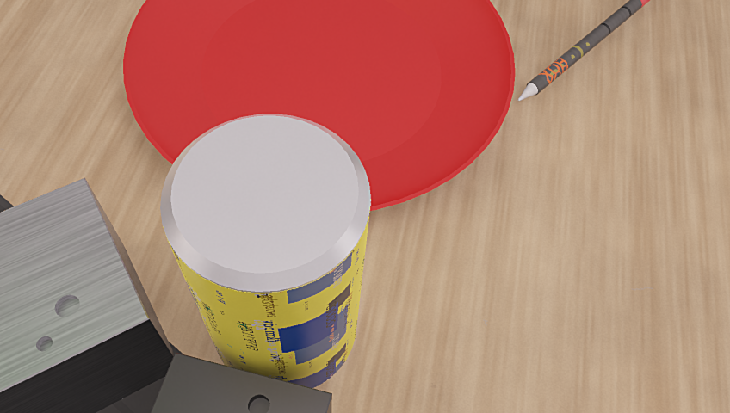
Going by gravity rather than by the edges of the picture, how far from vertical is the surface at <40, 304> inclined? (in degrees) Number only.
90
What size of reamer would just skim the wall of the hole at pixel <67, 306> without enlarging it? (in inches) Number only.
0.4
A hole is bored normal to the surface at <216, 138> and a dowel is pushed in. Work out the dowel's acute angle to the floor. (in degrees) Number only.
90
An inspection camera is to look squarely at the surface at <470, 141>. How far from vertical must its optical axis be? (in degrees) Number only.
26
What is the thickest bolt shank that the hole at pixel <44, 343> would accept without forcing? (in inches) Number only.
0.2
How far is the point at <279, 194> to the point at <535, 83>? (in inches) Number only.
9.1
